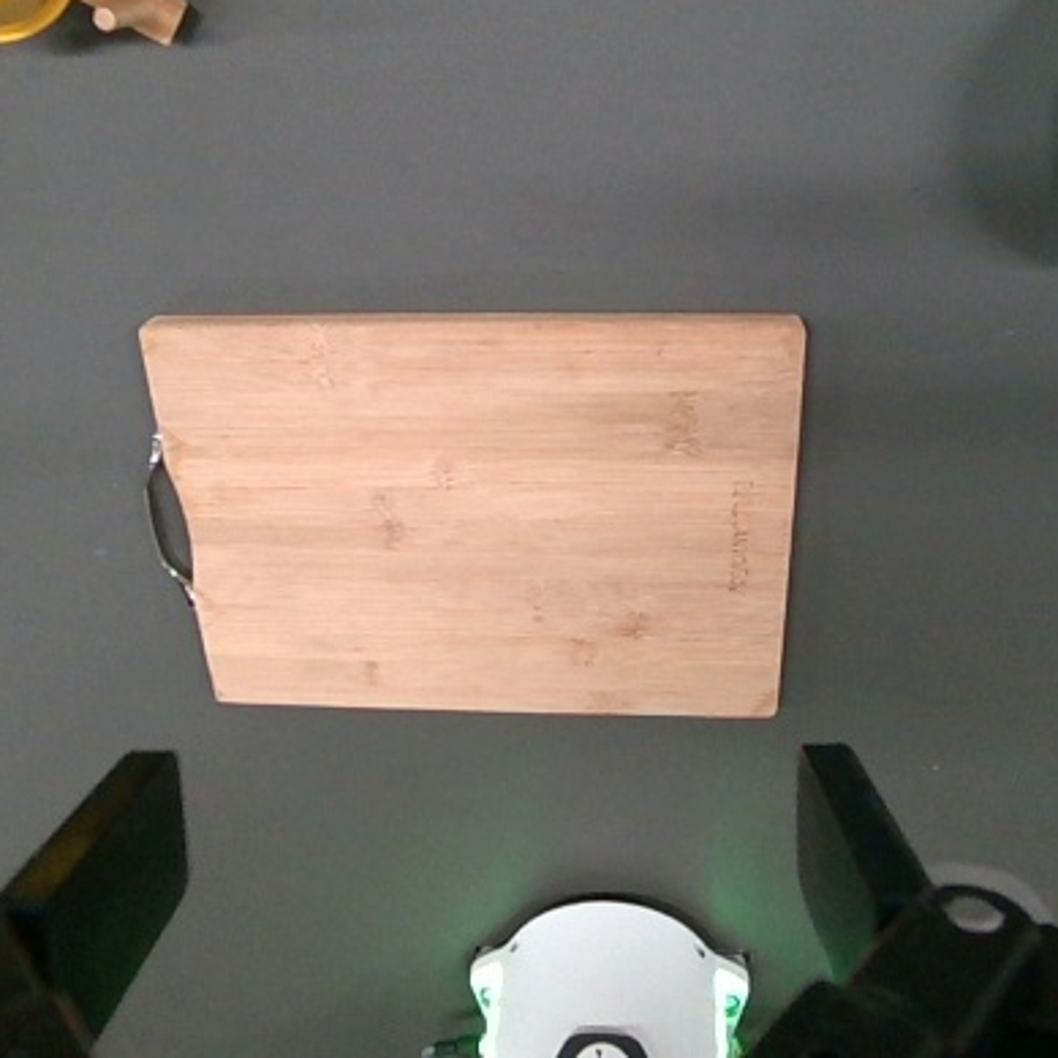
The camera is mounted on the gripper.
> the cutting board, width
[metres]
0.327 m
